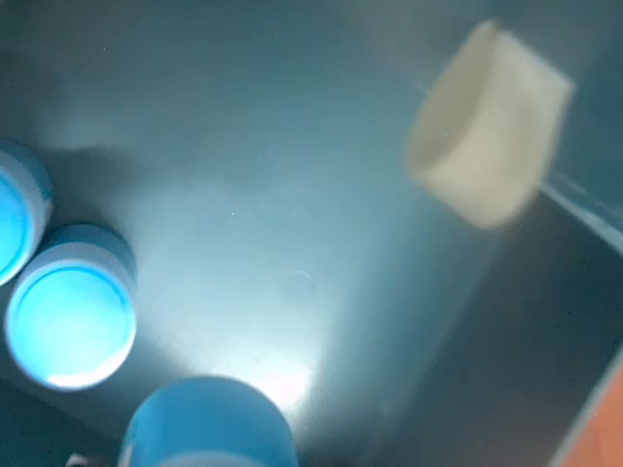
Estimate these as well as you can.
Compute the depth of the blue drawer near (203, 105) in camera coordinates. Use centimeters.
19.1
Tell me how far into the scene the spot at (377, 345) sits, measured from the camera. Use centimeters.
22.7
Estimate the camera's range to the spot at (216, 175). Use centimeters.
19.7
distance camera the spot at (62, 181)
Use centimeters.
18.4
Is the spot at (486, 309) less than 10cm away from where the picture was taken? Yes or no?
No
